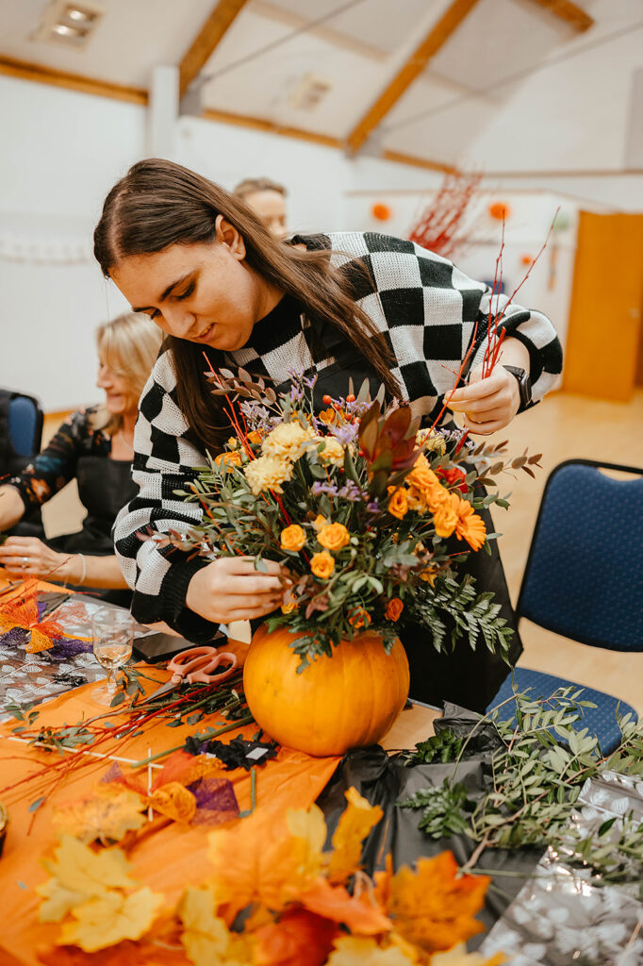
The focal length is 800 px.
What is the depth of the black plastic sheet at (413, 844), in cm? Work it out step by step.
Edges: (342, 758), (521, 889)
True size across the view ≈ 24.8 cm
Size in pixels = √((521 − 342)² + (889 − 758)²) = 222 px
Distance = focal length × true size / size in pixels = 800 × 24.8 / 222 = 89.4 cm
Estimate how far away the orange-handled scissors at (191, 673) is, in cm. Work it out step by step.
Edges: (150, 695), (236, 669)
True size across the view ≈ 13.0 cm
Size in pixels = √((236 − 150)² + (695 − 669)²) = 90 px
Distance = focal length × true size / size in pixels = 800 × 13.0 / 90 = 115.6 cm
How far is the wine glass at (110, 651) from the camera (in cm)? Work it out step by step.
Edges: (109, 609), (109, 704)
True size across the view ≈ 14.0 cm
Size in pixels = 704 − 609 = 95 px
Distance = focal length × true size / size in pixels = 800 × 14.0 / 95 = 117.9 cm
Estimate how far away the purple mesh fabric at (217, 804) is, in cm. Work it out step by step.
Edges: (190, 786), (238, 816)
True size across the view ≈ 6.2 cm
Size in pixels = √((238 − 190)² + (816 − 786)²) = 57 px
Distance = focal length × true size / size in pixels = 800 × 6.2 / 57 = 87.0 cm
